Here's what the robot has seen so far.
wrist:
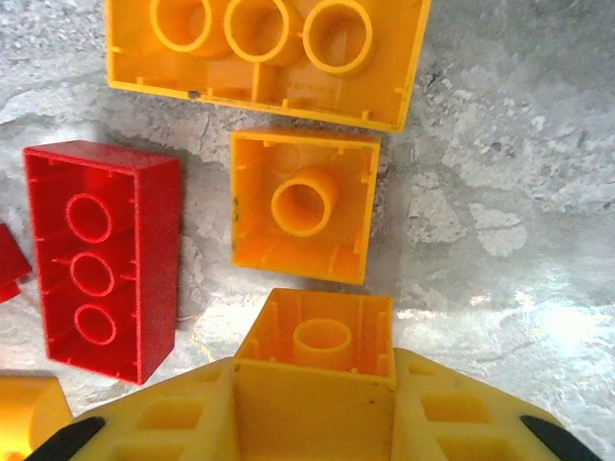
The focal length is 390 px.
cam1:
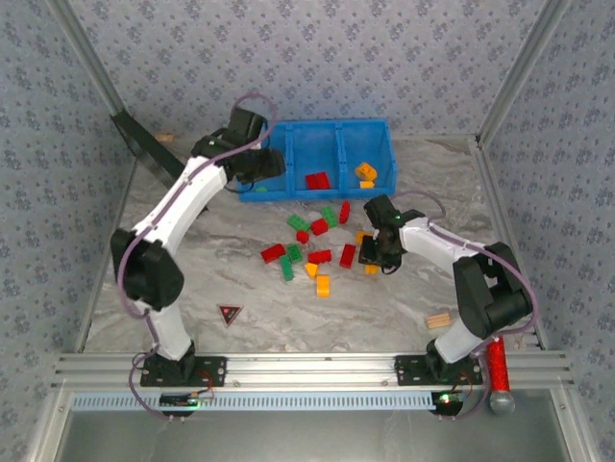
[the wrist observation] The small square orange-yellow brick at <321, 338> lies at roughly 0.086 meters from the camera.
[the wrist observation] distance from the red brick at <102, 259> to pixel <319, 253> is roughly 0.057 meters
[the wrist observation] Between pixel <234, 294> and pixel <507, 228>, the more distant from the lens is pixel <234, 294>.
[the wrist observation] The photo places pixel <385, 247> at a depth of 0.107 meters.
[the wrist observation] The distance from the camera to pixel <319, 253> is 0.097 meters.
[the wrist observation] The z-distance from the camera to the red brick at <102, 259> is 0.100 meters.
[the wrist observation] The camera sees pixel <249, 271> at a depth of 0.118 meters.
